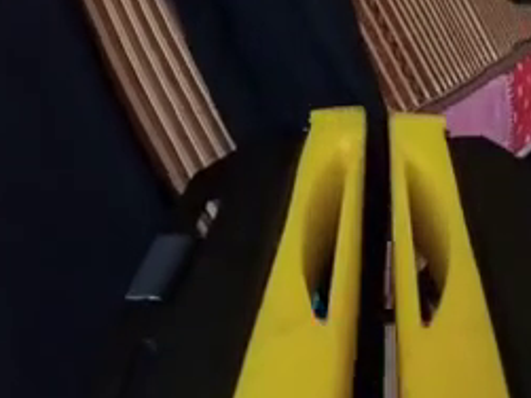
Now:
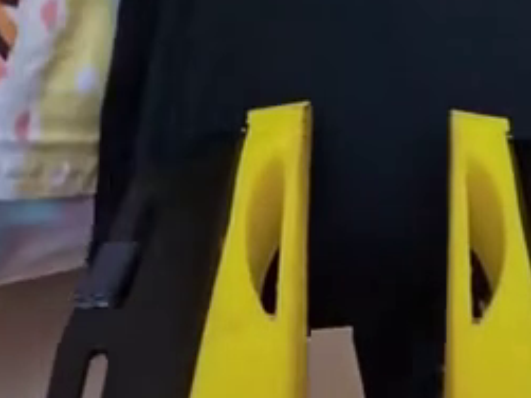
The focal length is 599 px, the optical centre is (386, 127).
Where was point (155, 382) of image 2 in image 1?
on the gripper
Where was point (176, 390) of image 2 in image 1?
on the gripper
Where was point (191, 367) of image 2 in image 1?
on the gripper
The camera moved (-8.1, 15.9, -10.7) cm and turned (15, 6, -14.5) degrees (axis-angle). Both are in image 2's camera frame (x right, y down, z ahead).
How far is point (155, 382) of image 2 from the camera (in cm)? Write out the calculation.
In image 1: it moves with the camera, so can't triangulate
Depth by eye ≈ 6.9 cm
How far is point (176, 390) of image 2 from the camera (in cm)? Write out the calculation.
In image 1: it moves with the camera, so can't triangulate
Depth by eye ≈ 6.9 cm
